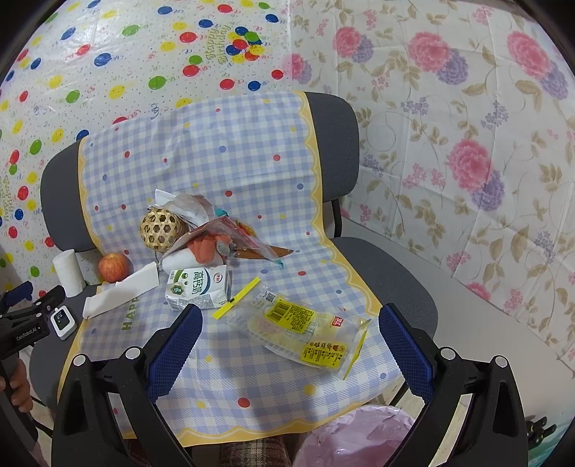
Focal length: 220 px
Query: Which has more distance from the camera: the point at (214, 341) or the red apple at (113, 268)? Answer in a sentence.
Result: The red apple at (113, 268) is deeper.
Query: What's the range from the camera to the checked cloth at (252, 359)? Tell me briefly.
Result: Looks like 0.262 metres.
Query: I'm trying to figure out if the point at (446, 191) or the woven bamboo basket at (160, 228) is closer to the camera. Which? Answer in a sentence.
Result: The woven bamboo basket at (160, 228) sits closer.
Query: Quick one: depth of the crushed milk carton at (199, 287)? Answer in a sentence.
Result: I'd estimate 0.336 metres.
